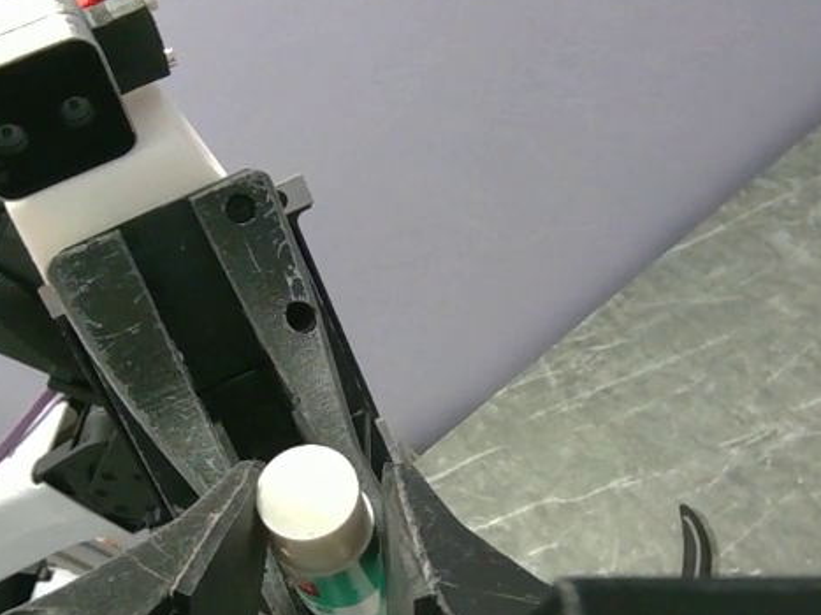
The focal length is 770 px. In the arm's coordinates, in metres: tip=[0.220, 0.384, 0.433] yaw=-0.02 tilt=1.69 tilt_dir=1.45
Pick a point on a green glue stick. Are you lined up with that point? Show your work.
Green glue stick: at (308, 499)
Spot straight below the gripper: below the image
Gap right in the image ~ 0.006 m
Gap up in the image ~ -0.015 m, ignoring height (the point only appears above the landing spot because of the viewpoint)
Image right, in the arm's axes = (cos(yaw), sin(yaw)) = (cos(-0.02), sin(-0.02)) = (1.000, -0.020)
Image up, in the arm's axes = (-sin(yaw), cos(yaw)) = (0.020, 1.000)
Move = gap right * image right + gap up * image up = 0.006 * (1.000, -0.020) + (-0.015) * (0.020, 1.000) = (0.006, -0.015) m
Goal = tip + move = (0.220, 0.384) + (0.006, -0.015) = (0.226, 0.369) m
Length of the move = sqrt(0.006**2 + (-0.015)**2) = 0.016 m
Lined up (within 0.02 m)? 0.016 < 0.02, so yes
